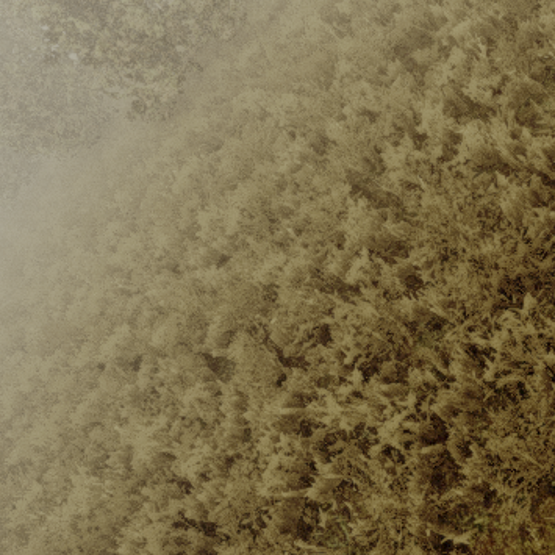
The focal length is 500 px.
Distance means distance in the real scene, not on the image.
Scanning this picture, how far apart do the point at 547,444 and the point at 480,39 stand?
13.3 feet

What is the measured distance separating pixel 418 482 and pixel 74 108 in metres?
12.6

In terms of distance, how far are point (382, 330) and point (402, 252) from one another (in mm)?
901

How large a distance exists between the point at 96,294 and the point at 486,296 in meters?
6.71

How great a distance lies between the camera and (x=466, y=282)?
141 inches

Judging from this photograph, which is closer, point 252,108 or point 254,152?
point 254,152

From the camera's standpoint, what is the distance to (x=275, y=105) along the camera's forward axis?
6891 millimetres

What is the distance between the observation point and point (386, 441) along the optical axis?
147 inches

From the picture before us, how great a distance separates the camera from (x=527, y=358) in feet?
11.2

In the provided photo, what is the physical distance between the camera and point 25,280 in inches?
512

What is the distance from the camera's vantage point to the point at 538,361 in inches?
126

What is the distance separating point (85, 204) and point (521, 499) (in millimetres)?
11650

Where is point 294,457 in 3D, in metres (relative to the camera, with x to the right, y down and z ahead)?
(0.15, 1.43, 4.33)

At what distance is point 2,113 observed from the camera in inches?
508

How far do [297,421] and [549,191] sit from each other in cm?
303

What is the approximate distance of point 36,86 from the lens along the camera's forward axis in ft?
41.0

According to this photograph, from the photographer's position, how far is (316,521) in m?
4.45

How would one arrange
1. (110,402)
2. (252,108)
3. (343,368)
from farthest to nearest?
1. (252,108)
2. (110,402)
3. (343,368)

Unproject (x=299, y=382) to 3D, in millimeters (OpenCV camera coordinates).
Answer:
(206, 930, 4779)

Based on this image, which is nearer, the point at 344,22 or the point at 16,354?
the point at 344,22

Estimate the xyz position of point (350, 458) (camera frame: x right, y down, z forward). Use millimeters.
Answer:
(575, 1374, 4100)

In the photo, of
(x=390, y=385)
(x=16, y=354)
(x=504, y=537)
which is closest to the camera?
(x=504, y=537)

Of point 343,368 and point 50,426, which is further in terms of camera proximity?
point 50,426
